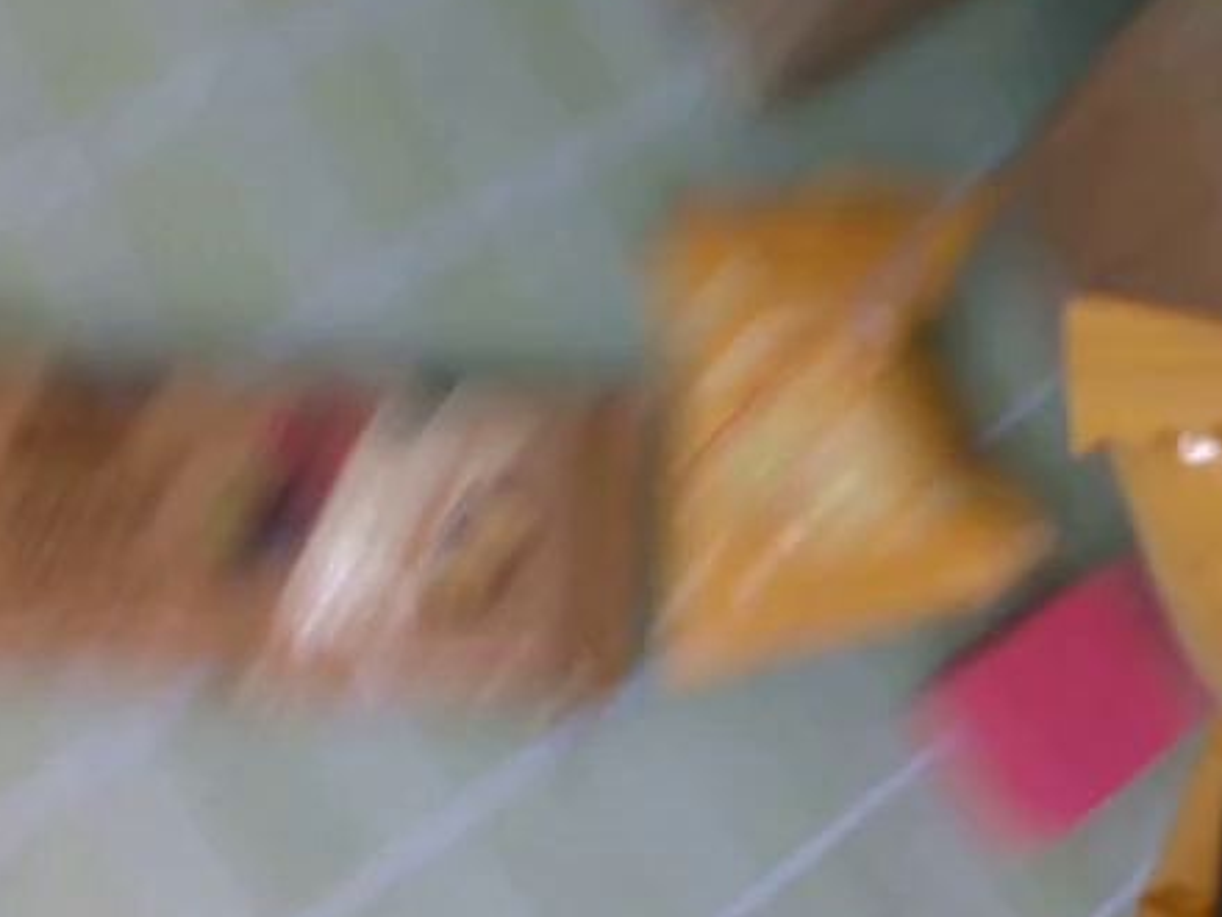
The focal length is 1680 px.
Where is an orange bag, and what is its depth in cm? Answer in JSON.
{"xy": [837, 518], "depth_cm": 34.6}
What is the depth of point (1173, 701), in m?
0.345
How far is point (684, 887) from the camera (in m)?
0.352
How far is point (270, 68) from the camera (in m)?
0.347
